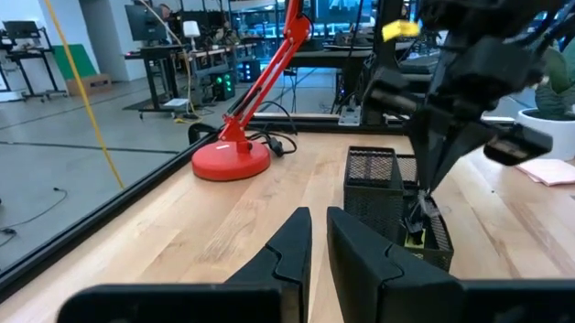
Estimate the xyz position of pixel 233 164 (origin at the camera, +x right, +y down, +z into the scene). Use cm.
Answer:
(-9.4, 0.5, 51.3)

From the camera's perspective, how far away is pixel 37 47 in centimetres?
501.3

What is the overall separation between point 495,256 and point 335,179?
0.797 feet

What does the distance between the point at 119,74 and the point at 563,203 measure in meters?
6.364

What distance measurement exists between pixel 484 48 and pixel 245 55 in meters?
5.051

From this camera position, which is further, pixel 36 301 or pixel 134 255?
pixel 134 255

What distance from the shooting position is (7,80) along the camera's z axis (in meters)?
5.045

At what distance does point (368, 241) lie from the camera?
76 mm

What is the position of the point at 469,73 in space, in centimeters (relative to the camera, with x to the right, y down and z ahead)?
(16.2, -7.9, 26.3)

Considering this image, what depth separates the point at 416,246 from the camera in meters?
0.320

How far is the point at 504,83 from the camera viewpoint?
0.829 ft

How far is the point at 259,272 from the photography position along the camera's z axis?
61mm

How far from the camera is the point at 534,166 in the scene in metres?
0.489

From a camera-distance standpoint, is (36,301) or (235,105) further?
(235,105)

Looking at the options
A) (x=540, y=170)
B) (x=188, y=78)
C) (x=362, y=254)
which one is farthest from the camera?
(x=188, y=78)

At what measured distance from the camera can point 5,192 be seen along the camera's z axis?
2276 millimetres

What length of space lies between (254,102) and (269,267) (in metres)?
0.488

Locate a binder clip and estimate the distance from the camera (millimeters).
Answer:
(417, 224), 329 millimeters
